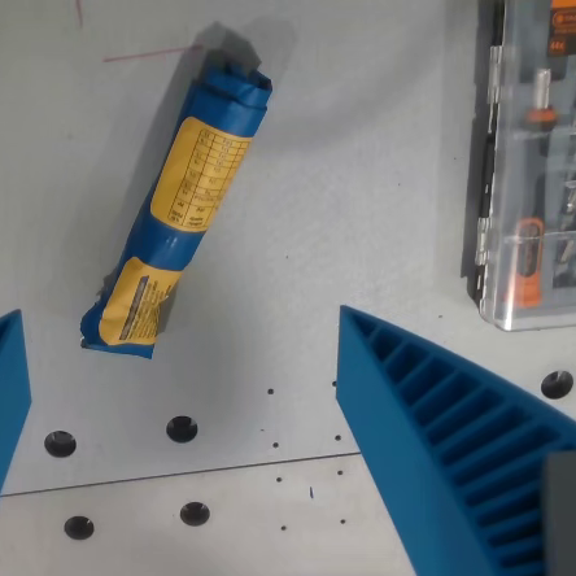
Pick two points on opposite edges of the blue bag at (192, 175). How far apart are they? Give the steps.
True size ~ 15.0 cm
Edges: (110, 352), (242, 69)
Size in pixels = sqrt((242 - 110)**2 + (352 - 69)**2) = 312 px
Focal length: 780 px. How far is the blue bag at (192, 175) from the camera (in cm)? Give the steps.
Distance = focal length * true size / size in pixels = 780 * 15.0 / 312 = 37.5 cm
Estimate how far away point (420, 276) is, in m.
0.41
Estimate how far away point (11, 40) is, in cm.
35.6
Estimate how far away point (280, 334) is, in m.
0.43
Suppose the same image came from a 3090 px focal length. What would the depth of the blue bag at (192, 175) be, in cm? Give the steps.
Distance = focal length * true size / size in pixels = 3090 * 15.0 / 312 = 148.6 cm
